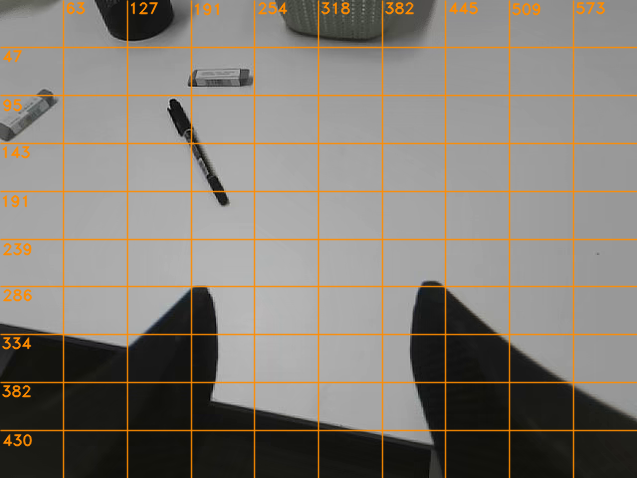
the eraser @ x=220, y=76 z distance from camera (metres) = 0.493
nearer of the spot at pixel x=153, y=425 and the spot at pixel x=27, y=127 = spot at pixel x=153, y=425
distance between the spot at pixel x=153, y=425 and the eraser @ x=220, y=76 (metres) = 0.457
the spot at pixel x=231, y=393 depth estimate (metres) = 0.328
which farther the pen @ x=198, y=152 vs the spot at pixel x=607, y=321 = pen @ x=198, y=152
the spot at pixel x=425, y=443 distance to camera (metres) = 0.306
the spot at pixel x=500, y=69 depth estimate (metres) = 0.491
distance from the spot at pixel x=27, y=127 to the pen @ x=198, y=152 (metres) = 0.183
